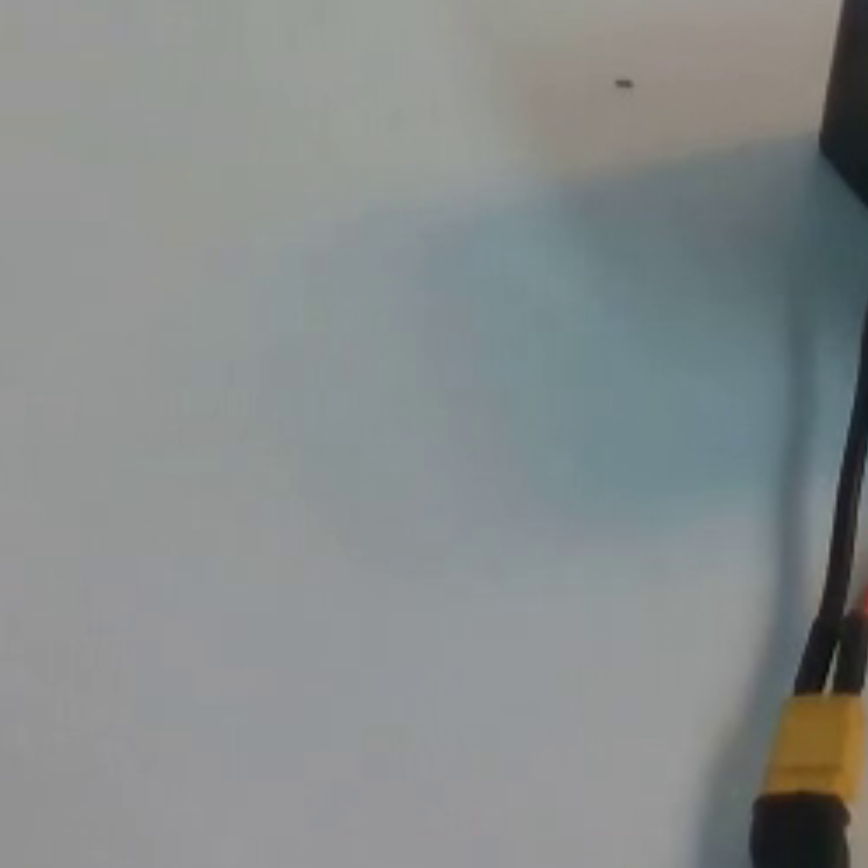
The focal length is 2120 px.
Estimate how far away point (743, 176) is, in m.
0.35
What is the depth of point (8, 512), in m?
0.30
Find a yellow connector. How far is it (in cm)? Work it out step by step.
Location: (820, 726)
Opposite edges: (775, 742), (862, 750)
Size in the image = √((862 - 775)² + (750 - 742)²) = 87 px
Actual size ≈ 1.0 cm
Depth = focal length × actual size / size in the image = 2120 × 1.0 / 87 = 24.4 cm
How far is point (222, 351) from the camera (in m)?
0.33
